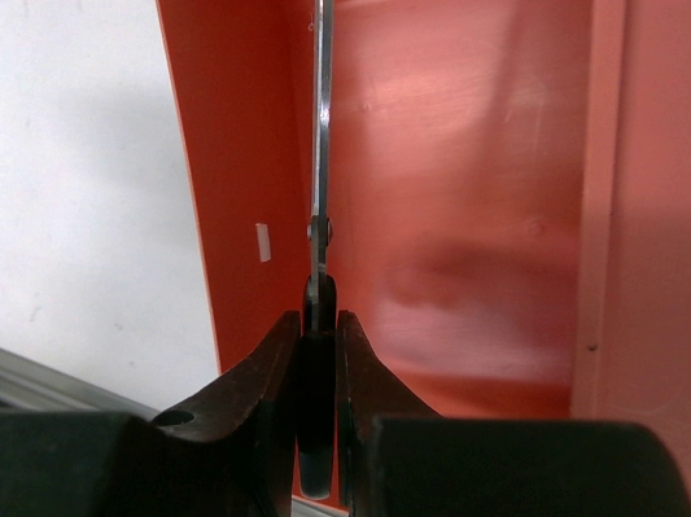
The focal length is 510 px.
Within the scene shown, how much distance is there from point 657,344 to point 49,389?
63.2 cm

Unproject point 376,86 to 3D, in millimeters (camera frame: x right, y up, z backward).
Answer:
(12, 69, -203)

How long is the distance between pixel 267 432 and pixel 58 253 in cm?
52.2

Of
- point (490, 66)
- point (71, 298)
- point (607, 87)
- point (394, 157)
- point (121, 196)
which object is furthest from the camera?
point (71, 298)

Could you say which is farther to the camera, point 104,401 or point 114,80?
point 104,401

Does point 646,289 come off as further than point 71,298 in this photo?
No

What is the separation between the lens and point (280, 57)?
199 millimetres

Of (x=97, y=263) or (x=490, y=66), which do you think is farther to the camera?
(x=97, y=263)

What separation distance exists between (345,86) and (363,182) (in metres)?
0.04

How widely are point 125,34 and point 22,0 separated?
118 mm

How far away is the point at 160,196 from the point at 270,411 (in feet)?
1.29

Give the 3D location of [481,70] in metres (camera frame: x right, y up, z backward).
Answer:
(0.049, 0.068, -0.184)

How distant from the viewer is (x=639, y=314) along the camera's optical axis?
0.11 metres

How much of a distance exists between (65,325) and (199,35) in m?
0.47

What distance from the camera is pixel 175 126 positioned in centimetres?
40.9

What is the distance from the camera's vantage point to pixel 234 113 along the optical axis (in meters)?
0.18

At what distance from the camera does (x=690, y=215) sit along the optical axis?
0.10 metres

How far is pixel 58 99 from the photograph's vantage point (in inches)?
17.72

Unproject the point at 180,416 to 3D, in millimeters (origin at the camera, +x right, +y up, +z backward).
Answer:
(-24, -23, -74)

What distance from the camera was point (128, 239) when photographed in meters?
0.46

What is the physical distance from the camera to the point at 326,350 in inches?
4.94

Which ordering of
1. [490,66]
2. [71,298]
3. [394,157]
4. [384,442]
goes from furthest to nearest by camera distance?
[71,298], [394,157], [490,66], [384,442]

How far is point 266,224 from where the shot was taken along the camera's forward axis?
0.20m
